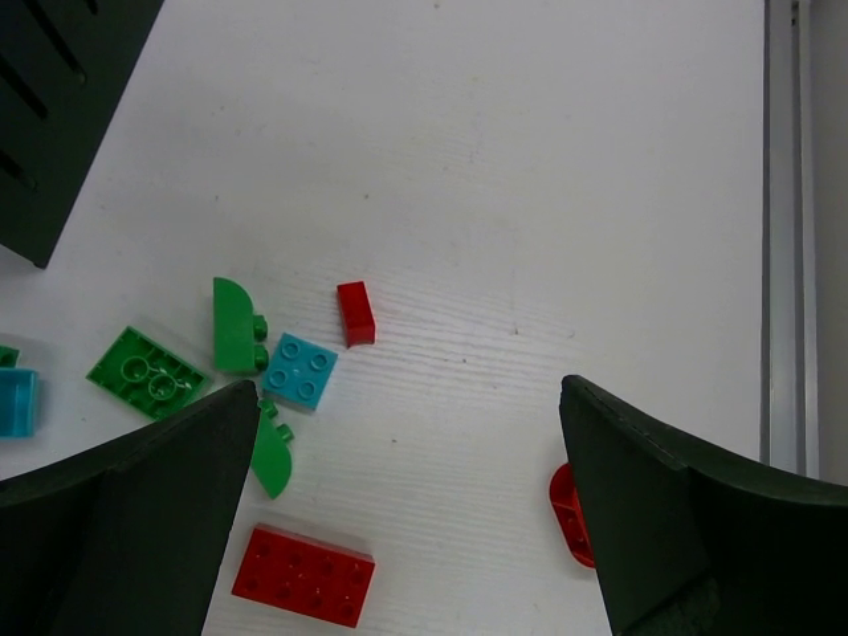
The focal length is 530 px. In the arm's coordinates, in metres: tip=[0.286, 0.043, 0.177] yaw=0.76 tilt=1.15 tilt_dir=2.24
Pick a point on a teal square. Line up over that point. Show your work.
Teal square: pixel (300, 370)
Spot straight below the gripper: (367, 428)
Offset right in the picture ≈ -0.037 m
Offset up in the picture ≈ 0.028 m
Picture right, in the arm's axes = (cos(yaw), sin(yaw)) = (cos(0.76), sin(0.76)) = (0.725, 0.689)
Picture up, in the arm's axes = (-sin(yaw), cos(yaw)) = (-0.689, 0.725)
Move = offset right × picture right + offset up × picture up = -0.037 × (0.725, 0.689) + 0.028 × (-0.689, 0.725) = (-0.046, -0.005) m
Target = tip + move = (0.286, 0.043) + (-0.046, -0.005) = (0.240, 0.038) m
Length of the move = √((-0.046)² + (-0.005)²) = 0.046 m
Lined up before moving (within 0.02 m)? 0.046 ≥ 0.02, so no
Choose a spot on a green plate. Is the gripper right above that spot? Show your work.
Green plate: pixel (146, 371)
Spot straight below the gripper: (367, 428)
Offset right in the picture ≈ -0.113 m
Offset up in the picture ≈ 0.026 m
Picture right, in the arm's axes = (cos(yaw), sin(yaw)) = (cos(0.76), sin(0.76)) = (0.725, 0.689)
Picture up, in the arm's axes = (-sin(yaw), cos(yaw)) = (-0.689, 0.725)
Move = offset right × picture right + offset up × picture up = -0.113 × (0.725, 0.689) + 0.026 × (-0.689, 0.725) = (-0.100, -0.059) m
Target = tip + move = (0.286, 0.043) + (-0.100, -0.059) = (0.186, -0.016) m
Length of the move = √((-0.100)² + (-0.059)²) = 0.116 m
Lined up (within 0.02 m)? 0.116 ≥ 0.02, so no
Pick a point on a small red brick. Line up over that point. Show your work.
Small red brick: pixel (354, 313)
Spot straight below the gripper: (367, 428)
Offset right in the picture ≈ -0.009 m
Offset up in the picture ≈ 0.061 m
Picture right, in the arm's axes = (cos(yaw), sin(yaw)) = (cos(0.76), sin(0.76)) = (0.725, 0.689)
Picture up, in the arm's axes = (-sin(yaw), cos(yaw)) = (-0.689, 0.725)
Move = offset right × picture right + offset up × picture up = -0.009 × (0.725, 0.689) + 0.061 × (-0.689, 0.725) = (-0.049, 0.038) m
Target = tip + move = (0.286, 0.043) + (-0.049, 0.038) = (0.237, 0.081) m
Length of the move = √((-0.049)² + 0.038²) = 0.062 m
Lined up before moving (within 0.02 m)? 0.062 ≥ 0.02, so no
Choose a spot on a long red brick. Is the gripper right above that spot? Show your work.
Long red brick: pixel (302, 575)
Spot straight below the gripper: (367, 428)
Offset right in the picture ≈ -0.031 m
Offset up in the picture ≈ -0.072 m
Picture right, in the arm's axes = (cos(yaw), sin(yaw)) = (cos(0.76), sin(0.76)) = (0.725, 0.689)
Picture up, in the arm's axes = (-sin(yaw), cos(yaw)) = (-0.689, 0.725)
Move = offset right × picture right + offset up × picture up = -0.031 × (0.725, 0.689) + (-0.072) × (-0.689, 0.725) = (0.027, -0.074) m
Target = tip + move = (0.286, 0.043) + (0.027, -0.074) = (0.313, -0.031) m
Length of the move = √(0.027² + (-0.074)²) = 0.079 m
Lined up (within 0.02 m)? 0.079 ≥ 0.02, so no
